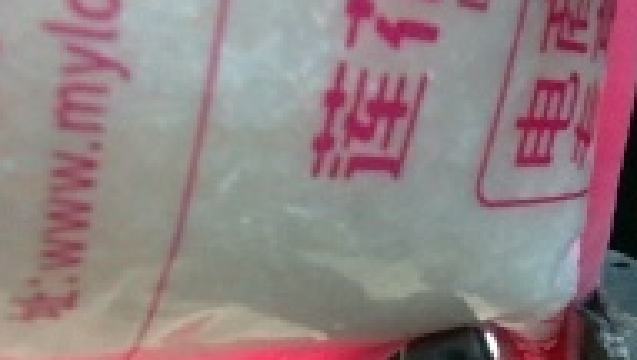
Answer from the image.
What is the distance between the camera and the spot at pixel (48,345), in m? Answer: Roughly 0.069 metres.
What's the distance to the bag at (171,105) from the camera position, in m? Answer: Roughly 0.059 metres.
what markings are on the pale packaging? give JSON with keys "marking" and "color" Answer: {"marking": "Chinese characters, a web address and thin border lines", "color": "pink-red"}
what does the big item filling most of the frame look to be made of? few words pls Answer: thin translucent plastic
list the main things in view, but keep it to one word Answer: bag
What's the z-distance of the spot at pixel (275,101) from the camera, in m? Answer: Roughly 0.061 metres.
